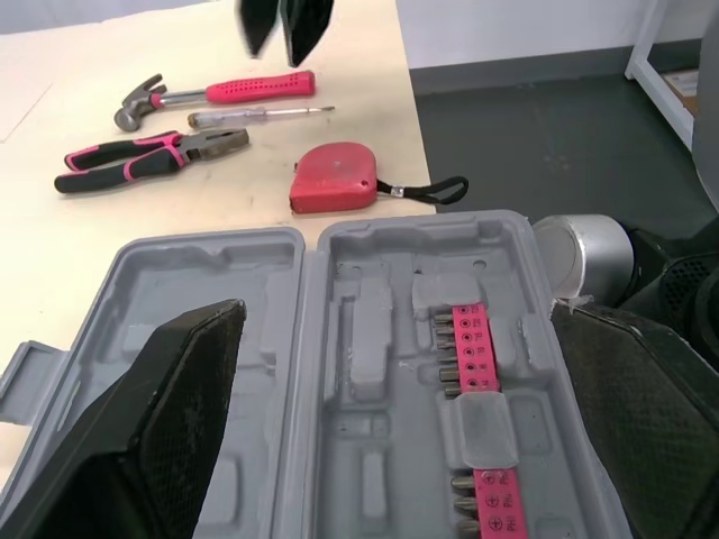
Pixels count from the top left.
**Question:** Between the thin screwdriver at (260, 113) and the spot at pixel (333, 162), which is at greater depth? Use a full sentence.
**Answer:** Of the two, the thin screwdriver at (260, 113) and the spot at pixel (333, 162), the farther is the thin screwdriver at (260, 113).

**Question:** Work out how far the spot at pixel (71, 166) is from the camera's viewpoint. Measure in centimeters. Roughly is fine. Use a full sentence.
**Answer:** From the lens, the spot at pixel (71, 166) is about 36 cm away.

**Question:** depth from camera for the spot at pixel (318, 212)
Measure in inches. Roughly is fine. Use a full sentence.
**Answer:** From the lens, the spot at pixel (318, 212) is about 12 in away.

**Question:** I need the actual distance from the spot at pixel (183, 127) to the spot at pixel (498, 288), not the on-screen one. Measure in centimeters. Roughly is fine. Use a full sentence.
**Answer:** The segment joining the spot at pixel (183, 127) and the spot at pixel (498, 288) has a length of 31 cm.

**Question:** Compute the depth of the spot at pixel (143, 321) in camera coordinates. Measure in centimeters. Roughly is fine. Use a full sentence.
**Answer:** From the lens, the spot at pixel (143, 321) is about 25 cm away.

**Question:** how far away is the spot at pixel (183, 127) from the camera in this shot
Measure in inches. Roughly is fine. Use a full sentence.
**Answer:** The spot at pixel (183, 127) appears at a camera distance of 15 in.

